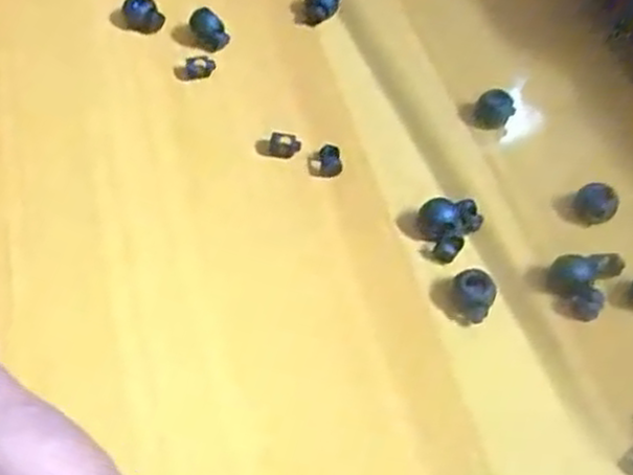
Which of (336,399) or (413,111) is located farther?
(413,111)

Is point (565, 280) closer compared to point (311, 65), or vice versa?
point (565, 280)

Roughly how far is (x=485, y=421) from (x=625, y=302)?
72 mm

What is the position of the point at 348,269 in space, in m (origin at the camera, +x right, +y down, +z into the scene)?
(0.013, 0.013, 0.316)

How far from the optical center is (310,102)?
13.96 inches

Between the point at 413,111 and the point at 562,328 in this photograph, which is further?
the point at 413,111

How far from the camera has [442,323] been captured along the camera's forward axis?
0.955 ft

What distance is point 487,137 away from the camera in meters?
0.352

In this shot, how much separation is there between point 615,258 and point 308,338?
12.2 cm

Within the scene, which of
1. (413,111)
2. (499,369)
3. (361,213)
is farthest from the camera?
(413,111)

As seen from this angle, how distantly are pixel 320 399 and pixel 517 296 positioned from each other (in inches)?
3.32

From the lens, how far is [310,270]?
322 mm

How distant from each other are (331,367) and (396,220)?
2.54 inches

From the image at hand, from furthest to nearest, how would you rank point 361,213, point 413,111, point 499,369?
point 413,111
point 361,213
point 499,369

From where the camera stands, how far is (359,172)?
32.7cm

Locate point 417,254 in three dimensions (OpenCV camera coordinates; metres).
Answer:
(0.040, 0.007, 0.310)

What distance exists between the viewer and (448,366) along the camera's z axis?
11.34 inches

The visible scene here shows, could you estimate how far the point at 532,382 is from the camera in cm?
28.2

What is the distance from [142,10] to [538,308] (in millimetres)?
224

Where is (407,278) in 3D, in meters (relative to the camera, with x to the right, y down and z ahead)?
(0.035, 0.016, 0.303)

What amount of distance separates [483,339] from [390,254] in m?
0.050

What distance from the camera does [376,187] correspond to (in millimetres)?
324

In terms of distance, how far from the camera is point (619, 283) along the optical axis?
0.304 metres
